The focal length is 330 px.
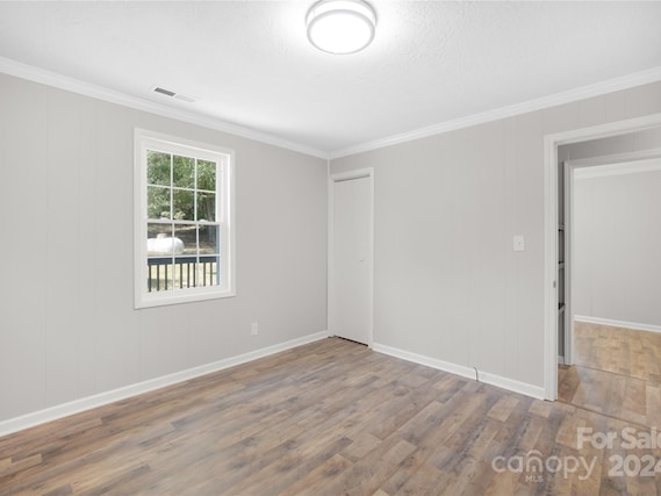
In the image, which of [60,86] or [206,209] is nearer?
[60,86]

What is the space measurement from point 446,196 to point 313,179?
1.78 meters

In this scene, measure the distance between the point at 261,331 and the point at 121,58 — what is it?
2.87 meters

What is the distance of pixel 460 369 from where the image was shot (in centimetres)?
342

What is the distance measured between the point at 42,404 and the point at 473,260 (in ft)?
12.6

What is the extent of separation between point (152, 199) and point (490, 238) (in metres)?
3.25

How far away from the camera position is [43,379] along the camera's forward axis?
2.44 m

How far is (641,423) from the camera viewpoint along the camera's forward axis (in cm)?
250

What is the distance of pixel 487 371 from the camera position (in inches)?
128

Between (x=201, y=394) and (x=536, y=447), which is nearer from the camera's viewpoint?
(x=536, y=447)

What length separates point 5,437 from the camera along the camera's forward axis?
2.25m

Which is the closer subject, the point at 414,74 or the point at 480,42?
the point at 480,42

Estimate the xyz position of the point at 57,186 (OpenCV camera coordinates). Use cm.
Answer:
(-208, -47, 250)

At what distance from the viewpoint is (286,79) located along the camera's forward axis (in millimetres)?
2561

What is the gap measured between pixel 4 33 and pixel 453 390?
4.18 m

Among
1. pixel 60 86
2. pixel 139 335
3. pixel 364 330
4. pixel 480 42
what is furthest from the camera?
pixel 364 330

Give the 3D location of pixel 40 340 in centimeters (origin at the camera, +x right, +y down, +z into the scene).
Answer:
(-215, 69, 243)

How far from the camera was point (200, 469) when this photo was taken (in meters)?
1.96

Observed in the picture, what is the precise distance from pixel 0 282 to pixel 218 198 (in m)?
1.89

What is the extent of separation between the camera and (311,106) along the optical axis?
3.07 meters

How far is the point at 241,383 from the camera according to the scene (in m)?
3.14

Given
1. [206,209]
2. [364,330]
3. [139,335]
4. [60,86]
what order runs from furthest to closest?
1. [364,330]
2. [206,209]
3. [139,335]
4. [60,86]

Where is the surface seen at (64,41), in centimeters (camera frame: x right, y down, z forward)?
(-166, -129, 205)
